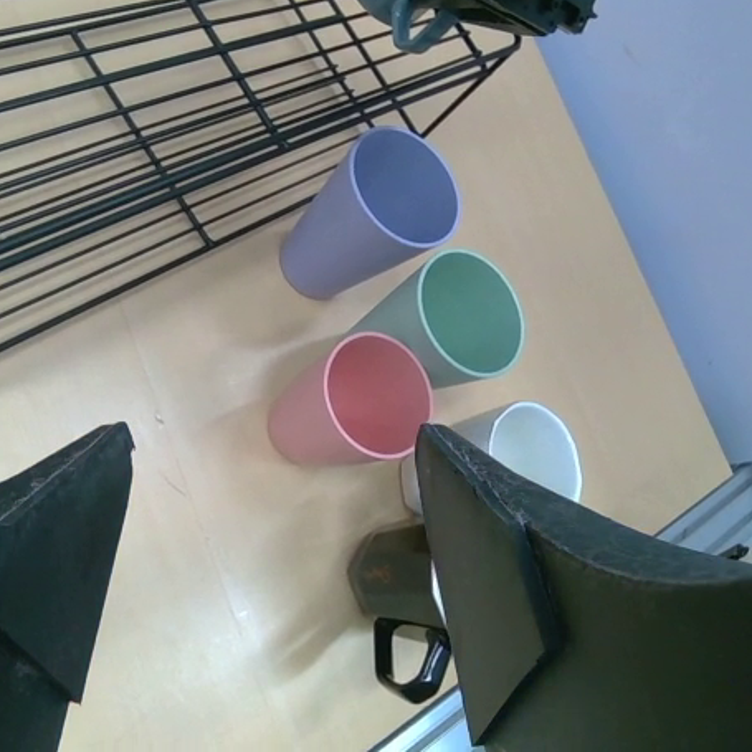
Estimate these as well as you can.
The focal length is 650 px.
The rack at (x=42, y=139), as compared with the green cup at (x=453, y=313), is found further to the left in the image.
Given the location of the pink cup at (x=357, y=405), the move that brings the rack at (x=42, y=139) there in camera terms is 0.216 metres to the right, 0.182 metres down and 0.010 metres forward.
Looking at the image, the green cup at (x=453, y=313) is positioned relative to the rack at (x=42, y=139) in this vertical direction: down.
